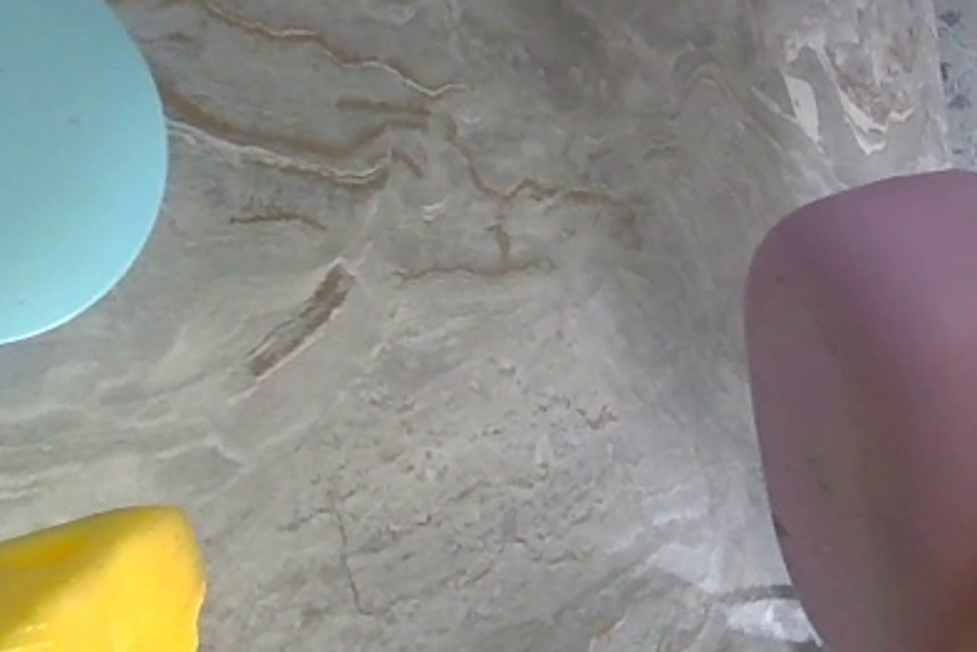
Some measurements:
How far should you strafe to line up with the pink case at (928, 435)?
right: 1.2 in

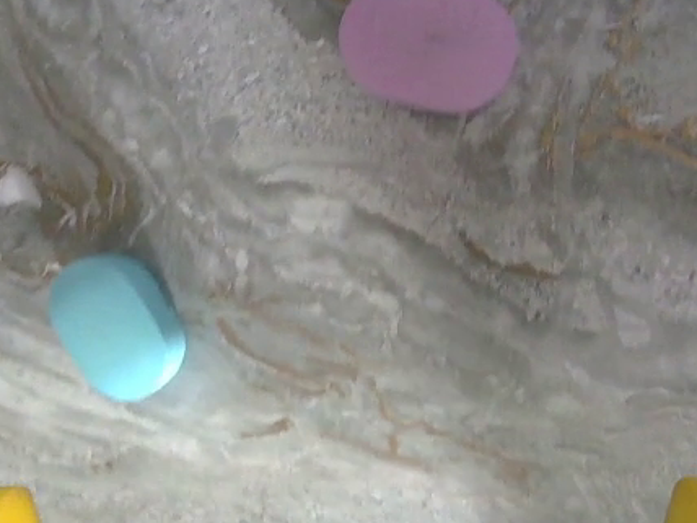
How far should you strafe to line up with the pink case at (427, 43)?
right: 1.0 in

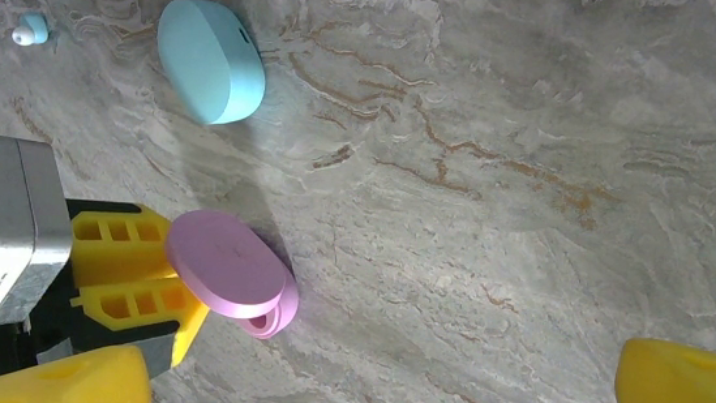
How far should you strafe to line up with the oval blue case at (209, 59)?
left: 2.9 in

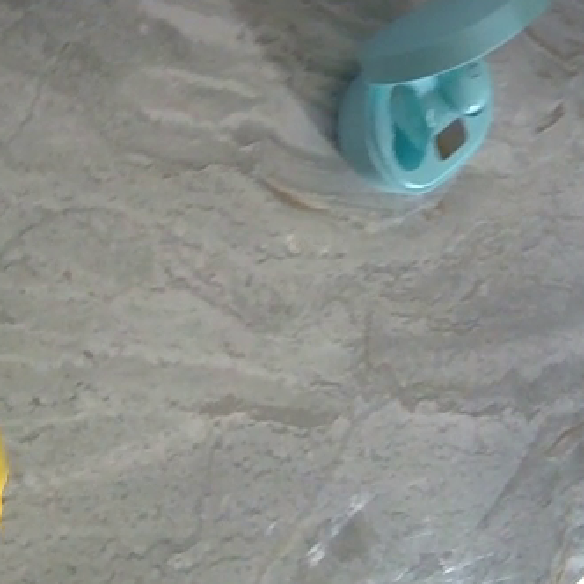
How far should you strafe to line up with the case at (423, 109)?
right: 0.9 in

